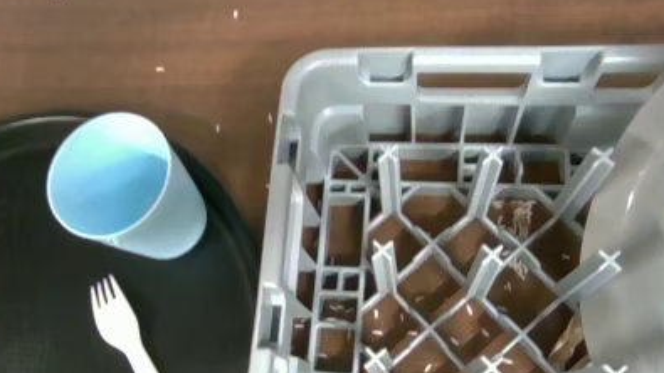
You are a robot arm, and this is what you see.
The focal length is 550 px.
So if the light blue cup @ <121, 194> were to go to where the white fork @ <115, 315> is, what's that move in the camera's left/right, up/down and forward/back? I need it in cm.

Left: 1 centimetre, then down: 8 centimetres, then forward: 1 centimetre.

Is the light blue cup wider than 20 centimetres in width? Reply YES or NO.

NO.

